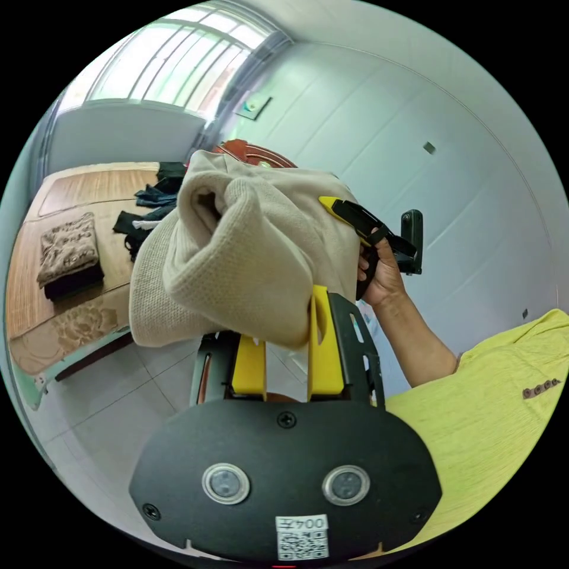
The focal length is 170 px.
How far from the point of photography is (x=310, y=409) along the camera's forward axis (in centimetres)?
4.9

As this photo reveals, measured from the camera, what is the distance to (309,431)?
0.04 metres

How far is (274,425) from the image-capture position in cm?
4.4

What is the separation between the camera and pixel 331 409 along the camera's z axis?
0.159 ft

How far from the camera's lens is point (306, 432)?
0.138 ft

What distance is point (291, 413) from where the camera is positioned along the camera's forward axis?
0.157 ft

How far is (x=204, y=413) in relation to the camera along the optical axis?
45 mm
